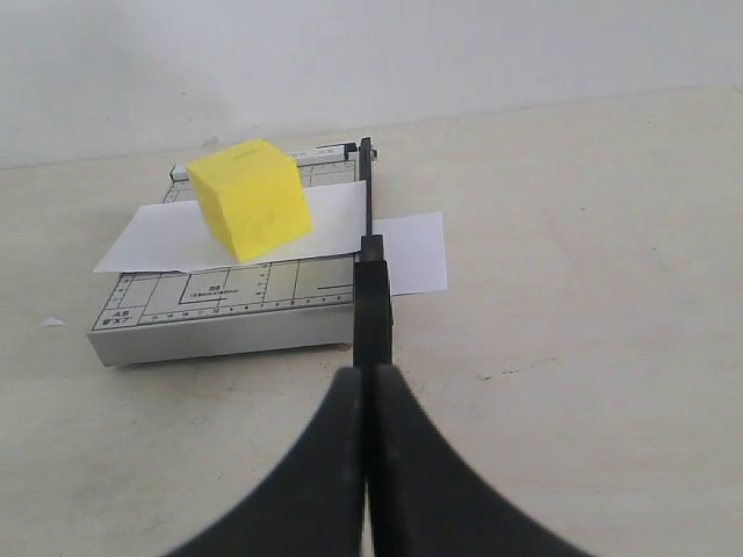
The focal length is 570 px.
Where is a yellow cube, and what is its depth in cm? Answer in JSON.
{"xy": [249, 197], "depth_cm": 39.0}
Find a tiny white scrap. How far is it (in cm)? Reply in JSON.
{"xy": [52, 322], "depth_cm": 44.7}
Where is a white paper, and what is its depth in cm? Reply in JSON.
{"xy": [163, 232], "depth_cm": 46.0}
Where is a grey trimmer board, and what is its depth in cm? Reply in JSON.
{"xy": [221, 290], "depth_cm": 39.0}
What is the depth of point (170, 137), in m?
0.678
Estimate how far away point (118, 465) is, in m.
0.331
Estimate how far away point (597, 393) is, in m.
0.329
